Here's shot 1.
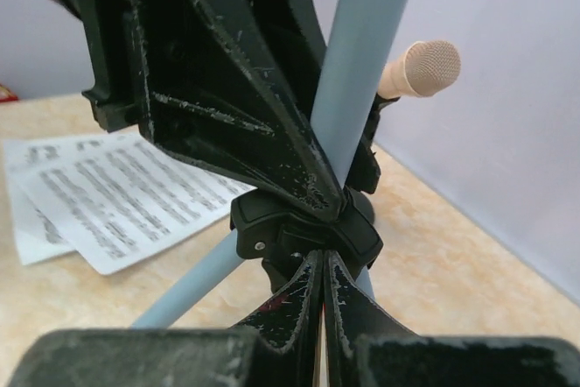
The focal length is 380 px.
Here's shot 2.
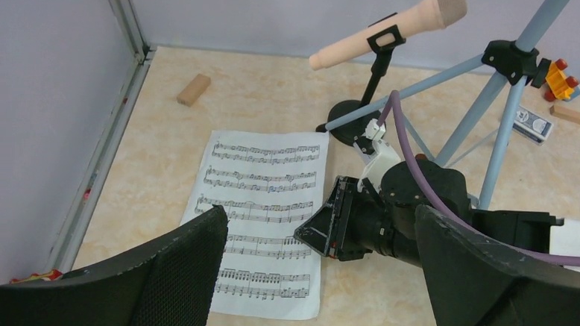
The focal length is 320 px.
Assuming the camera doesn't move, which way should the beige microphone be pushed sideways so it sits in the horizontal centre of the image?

left

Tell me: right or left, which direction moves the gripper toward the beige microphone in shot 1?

right

